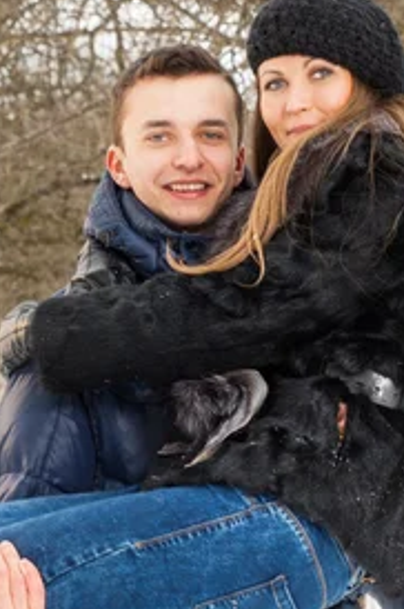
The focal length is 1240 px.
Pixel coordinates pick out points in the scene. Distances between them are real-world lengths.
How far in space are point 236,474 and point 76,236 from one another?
8.58 meters

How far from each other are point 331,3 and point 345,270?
531 millimetres

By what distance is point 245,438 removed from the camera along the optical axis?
6.00 ft

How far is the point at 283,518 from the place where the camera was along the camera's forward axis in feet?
5.83

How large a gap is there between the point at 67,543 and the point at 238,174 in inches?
30.3

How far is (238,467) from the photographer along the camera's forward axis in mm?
1791

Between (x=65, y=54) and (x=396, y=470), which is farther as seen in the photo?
(x=65, y=54)

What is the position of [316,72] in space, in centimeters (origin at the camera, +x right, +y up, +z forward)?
(19, 39, 214)

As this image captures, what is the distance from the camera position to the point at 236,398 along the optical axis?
1844 mm

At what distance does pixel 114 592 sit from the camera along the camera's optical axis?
1.70 meters

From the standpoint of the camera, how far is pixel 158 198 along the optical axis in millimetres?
2092

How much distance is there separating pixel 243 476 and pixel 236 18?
314 cm

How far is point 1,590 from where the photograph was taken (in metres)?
1.60

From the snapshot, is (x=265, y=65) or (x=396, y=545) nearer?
(x=396, y=545)

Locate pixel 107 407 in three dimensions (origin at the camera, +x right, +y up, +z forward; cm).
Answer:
(-15, -16, 192)

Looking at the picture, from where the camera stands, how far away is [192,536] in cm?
175

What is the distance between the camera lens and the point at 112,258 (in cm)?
205

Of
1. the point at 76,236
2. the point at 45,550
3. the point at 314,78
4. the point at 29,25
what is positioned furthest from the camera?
the point at 76,236

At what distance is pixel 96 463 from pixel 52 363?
7.9 inches

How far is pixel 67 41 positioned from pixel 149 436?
12.3ft

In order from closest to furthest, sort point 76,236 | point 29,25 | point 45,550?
1. point 45,550
2. point 29,25
3. point 76,236

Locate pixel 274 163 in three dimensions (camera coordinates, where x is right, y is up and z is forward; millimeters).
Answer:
(113, 220, 1967)

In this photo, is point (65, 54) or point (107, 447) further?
point (65, 54)
